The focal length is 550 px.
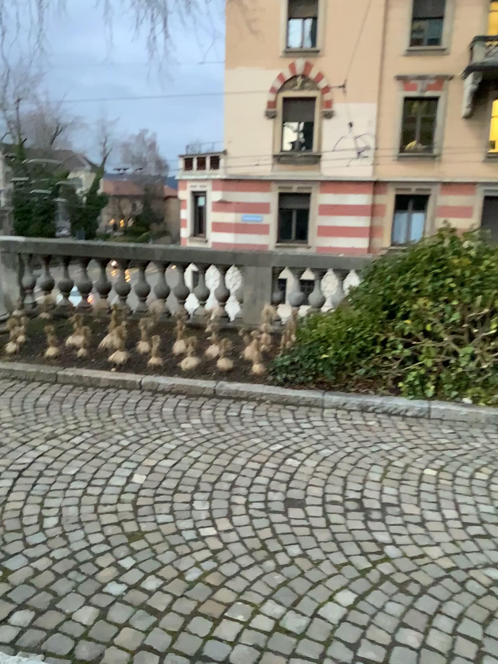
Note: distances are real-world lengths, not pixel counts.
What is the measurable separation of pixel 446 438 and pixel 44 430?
291 centimetres

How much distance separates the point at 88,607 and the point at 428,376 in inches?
133

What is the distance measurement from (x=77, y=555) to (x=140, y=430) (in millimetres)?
1479

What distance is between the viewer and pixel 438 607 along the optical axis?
90.4 inches

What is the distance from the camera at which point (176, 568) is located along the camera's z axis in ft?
8.09

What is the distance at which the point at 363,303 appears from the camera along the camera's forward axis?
4.86 m

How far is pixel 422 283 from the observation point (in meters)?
4.68

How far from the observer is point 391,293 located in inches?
189

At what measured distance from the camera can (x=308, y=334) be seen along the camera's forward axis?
16.1 feet

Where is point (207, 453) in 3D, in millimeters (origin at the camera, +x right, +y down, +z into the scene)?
(-270, 864, 3664)

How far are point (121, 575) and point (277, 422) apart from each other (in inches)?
78.7

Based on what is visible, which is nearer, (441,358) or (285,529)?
(285,529)

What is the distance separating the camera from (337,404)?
4625 millimetres

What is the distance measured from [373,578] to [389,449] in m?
1.45

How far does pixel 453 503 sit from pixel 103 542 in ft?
6.32

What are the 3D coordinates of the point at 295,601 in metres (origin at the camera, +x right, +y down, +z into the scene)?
(0.20, 1.15, 2.29)

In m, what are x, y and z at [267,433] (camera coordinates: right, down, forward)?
(0.14, 0.80, 4.02)

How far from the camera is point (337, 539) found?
8.98ft

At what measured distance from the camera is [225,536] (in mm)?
2715
